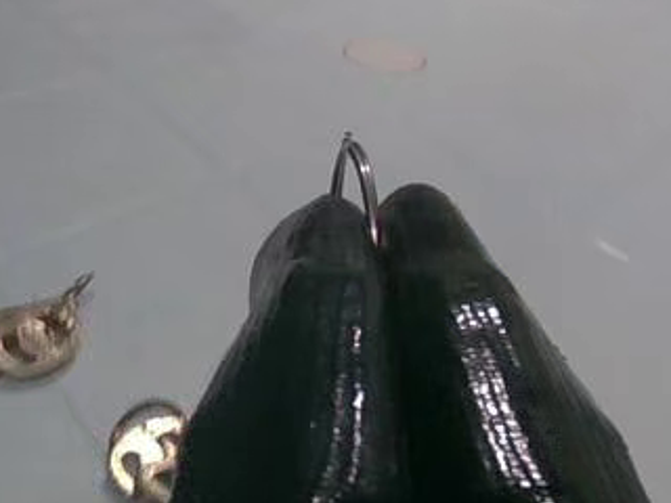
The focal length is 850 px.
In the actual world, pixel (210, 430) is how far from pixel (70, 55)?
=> 41.2 cm
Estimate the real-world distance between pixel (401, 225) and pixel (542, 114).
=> 38.4 cm
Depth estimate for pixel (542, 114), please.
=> 45.3 cm
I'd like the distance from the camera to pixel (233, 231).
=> 31.2 cm
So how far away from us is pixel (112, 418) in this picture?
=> 22.7 cm
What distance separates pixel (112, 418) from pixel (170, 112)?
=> 20.2 cm
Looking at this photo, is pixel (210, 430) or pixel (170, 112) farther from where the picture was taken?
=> pixel (170, 112)
